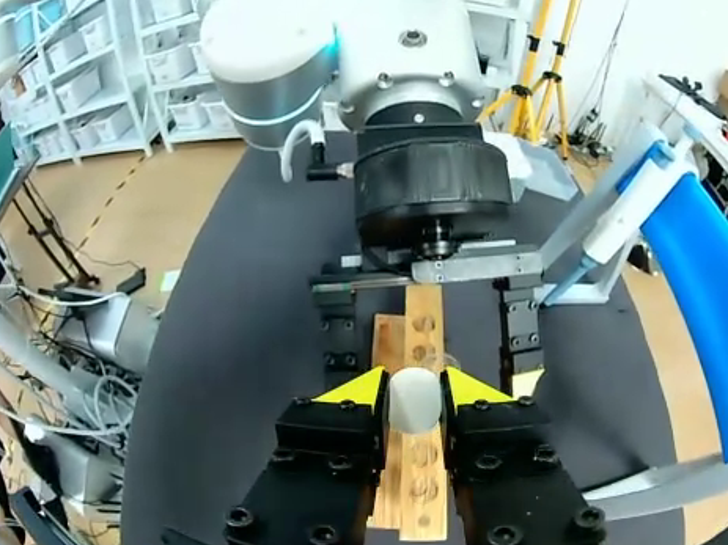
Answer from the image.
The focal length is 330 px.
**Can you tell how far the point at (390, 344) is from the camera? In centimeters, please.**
It's about 36.5 centimeters away.

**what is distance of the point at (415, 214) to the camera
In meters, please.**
The depth is 0.115 meters.

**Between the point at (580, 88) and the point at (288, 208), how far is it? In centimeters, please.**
Close to 242.0 centimeters.

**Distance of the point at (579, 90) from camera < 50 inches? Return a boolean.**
false

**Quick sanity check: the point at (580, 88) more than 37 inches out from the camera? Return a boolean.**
true

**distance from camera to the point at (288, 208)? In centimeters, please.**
Looks like 52.9 centimeters.

